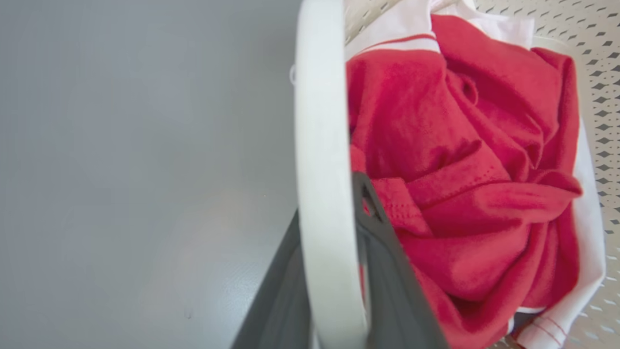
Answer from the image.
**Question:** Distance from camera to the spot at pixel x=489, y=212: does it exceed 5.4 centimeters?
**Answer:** yes

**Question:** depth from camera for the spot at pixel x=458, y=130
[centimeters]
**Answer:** It's about 11.3 centimeters away.

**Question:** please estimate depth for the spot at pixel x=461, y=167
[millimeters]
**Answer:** It's roughly 112 millimeters from the lens.

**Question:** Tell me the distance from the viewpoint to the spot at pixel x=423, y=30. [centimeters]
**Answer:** Close to 12.9 centimeters.

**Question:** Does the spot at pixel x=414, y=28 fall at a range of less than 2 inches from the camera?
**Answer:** no

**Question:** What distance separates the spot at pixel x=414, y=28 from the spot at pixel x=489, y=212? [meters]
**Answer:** roughly 0.093 meters

